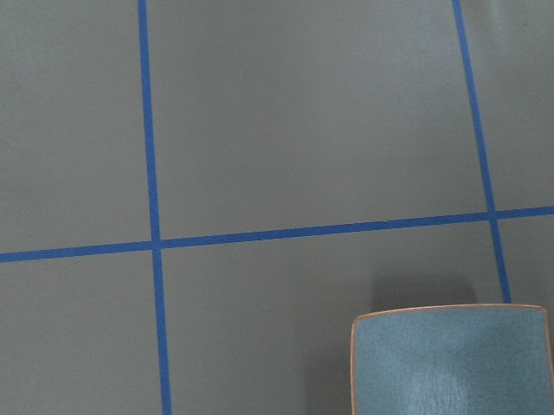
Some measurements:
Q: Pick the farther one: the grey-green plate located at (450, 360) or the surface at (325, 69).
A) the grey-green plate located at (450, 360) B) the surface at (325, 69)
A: B
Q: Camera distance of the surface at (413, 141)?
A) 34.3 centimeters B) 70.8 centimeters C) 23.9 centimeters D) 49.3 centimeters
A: D
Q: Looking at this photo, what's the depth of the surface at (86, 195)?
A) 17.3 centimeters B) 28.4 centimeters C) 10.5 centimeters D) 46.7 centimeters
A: D
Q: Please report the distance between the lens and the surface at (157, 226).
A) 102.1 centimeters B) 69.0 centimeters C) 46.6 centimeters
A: C
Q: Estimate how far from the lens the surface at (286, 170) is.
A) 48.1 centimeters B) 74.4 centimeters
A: A
